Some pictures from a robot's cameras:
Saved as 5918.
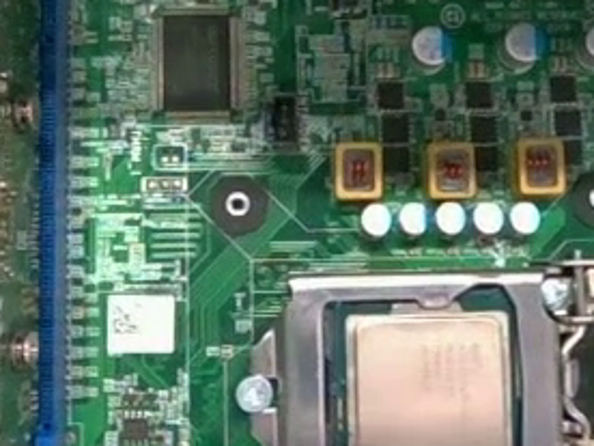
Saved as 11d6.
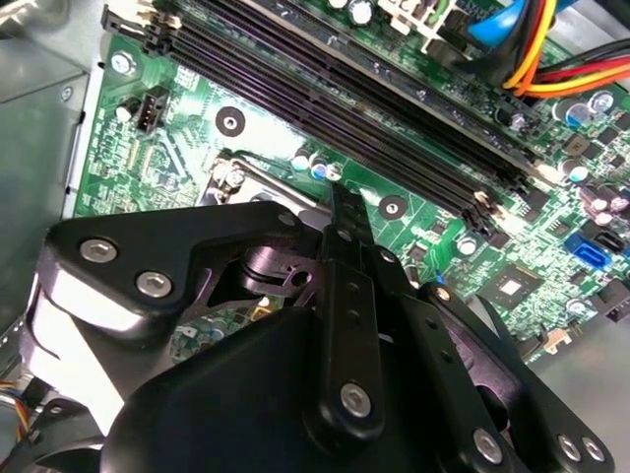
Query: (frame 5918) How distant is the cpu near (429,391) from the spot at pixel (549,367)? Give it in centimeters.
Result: 2.6 cm.
